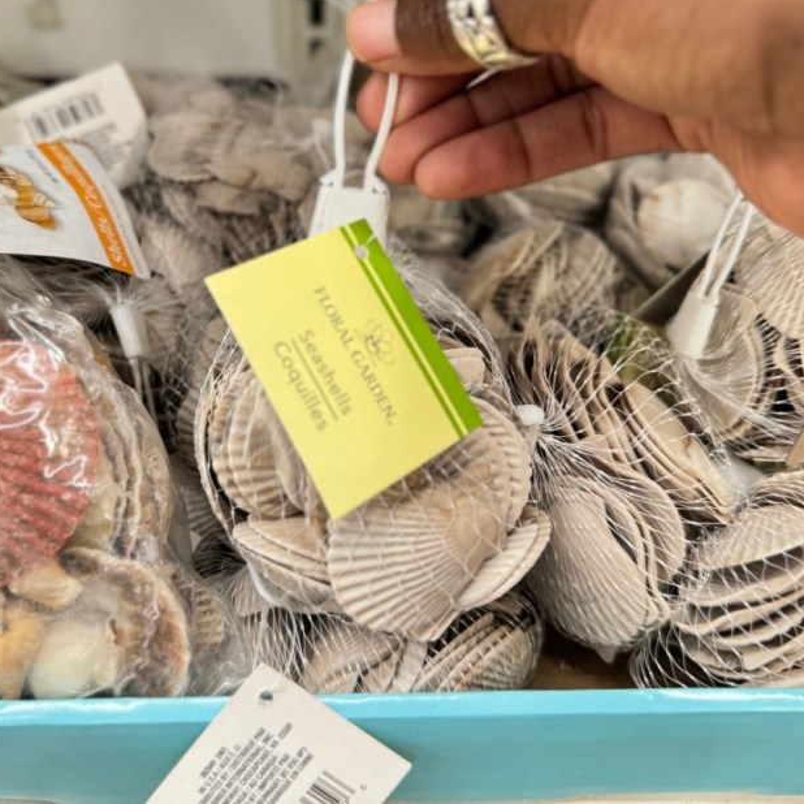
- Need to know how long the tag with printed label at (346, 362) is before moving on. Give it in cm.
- Estimated 4.8cm.
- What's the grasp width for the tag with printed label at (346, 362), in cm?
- The tag with printed label at (346, 362): about 3.2cm.
